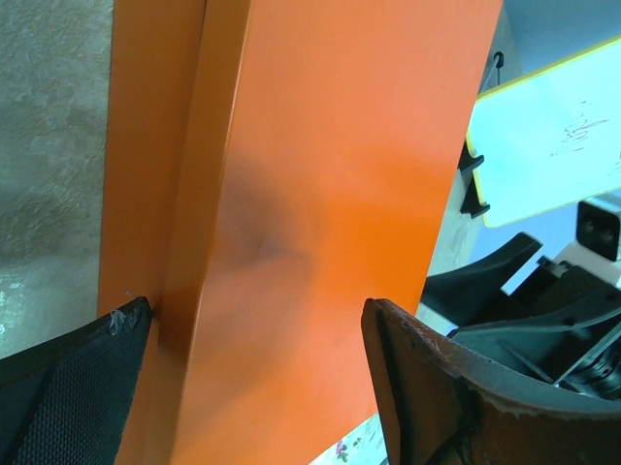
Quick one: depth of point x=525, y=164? about 54.2 centimetres
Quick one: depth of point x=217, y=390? about 15.5 centimetres
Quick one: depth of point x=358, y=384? about 26.5 centimetres
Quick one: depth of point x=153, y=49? about 13.3 centimetres
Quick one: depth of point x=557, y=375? about 29.6 centimetres
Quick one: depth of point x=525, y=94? about 42.3 centimetres
